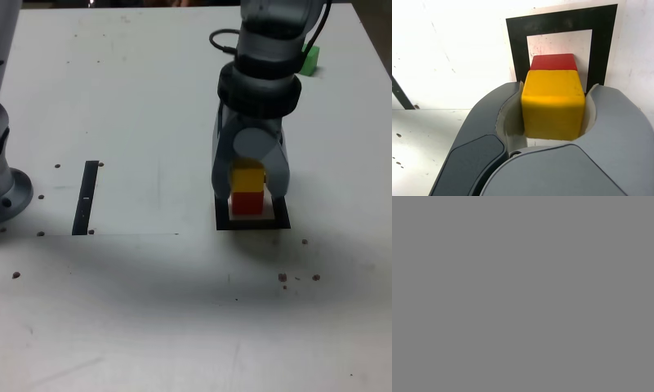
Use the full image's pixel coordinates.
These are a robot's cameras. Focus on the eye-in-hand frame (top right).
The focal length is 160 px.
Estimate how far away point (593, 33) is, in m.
0.148
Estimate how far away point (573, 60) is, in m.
0.148
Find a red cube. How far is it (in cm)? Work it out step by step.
Pixel: (552, 62)
Endpoints: (532, 61), (575, 62)
Span in the image = sqrt((575 - 532)**2 + (62 - 61)**2) = 43 px
Real span ~ 3.9 cm
Depth = focal length * real span / span in the image = 160 * 3.9 / 43 = 14.5 cm
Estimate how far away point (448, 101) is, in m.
0.226
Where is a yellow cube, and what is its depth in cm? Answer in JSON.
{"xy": [553, 102], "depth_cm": 9.9}
